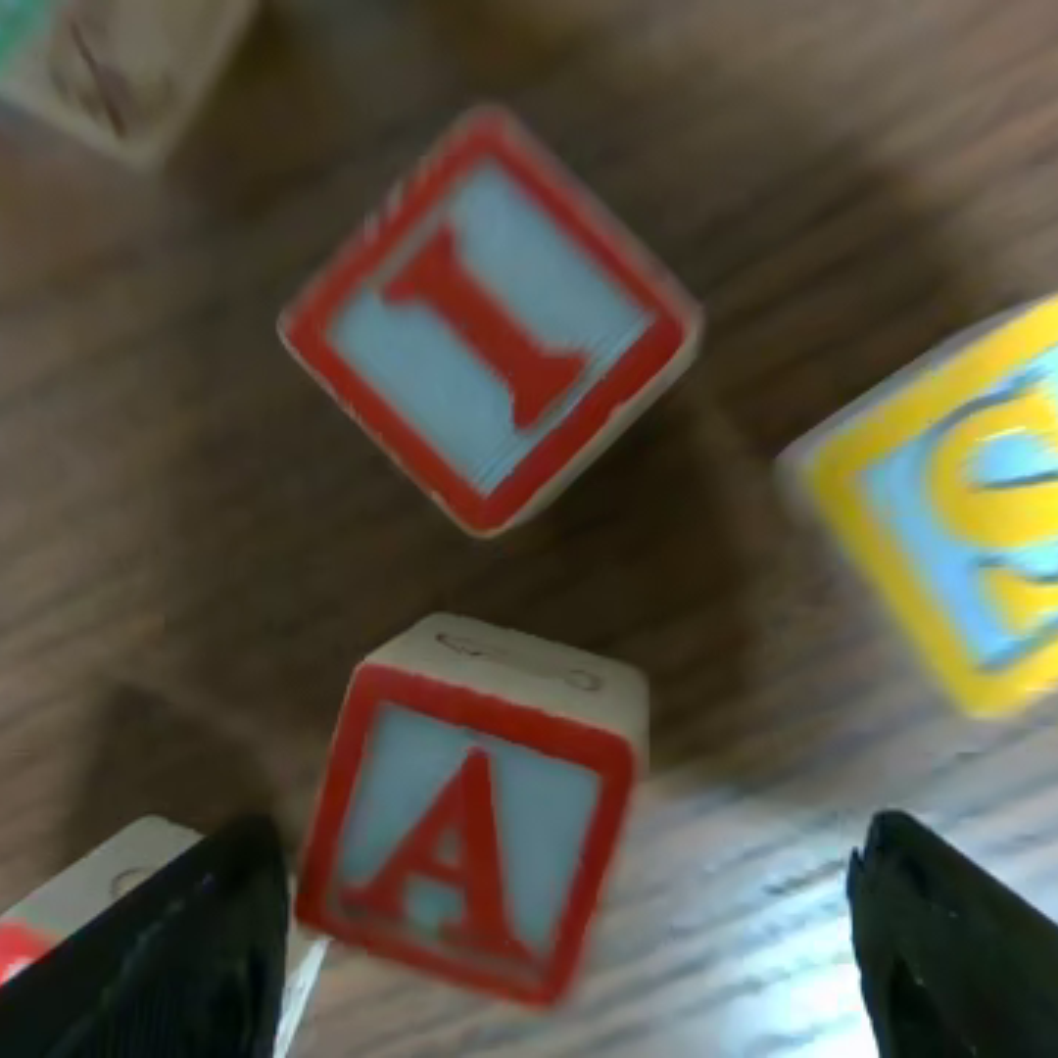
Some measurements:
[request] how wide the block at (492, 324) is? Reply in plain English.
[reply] From the image, the width of the block at (492, 324) is estimated at 0.03 m.
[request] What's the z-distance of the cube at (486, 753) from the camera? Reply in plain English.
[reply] The z-distance from the camera to the cube at (486, 753) is 0.09 m.
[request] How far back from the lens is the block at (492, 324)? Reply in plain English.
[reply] Seen from the camera, the block at (492, 324) lies at a depth of 0.09 m.
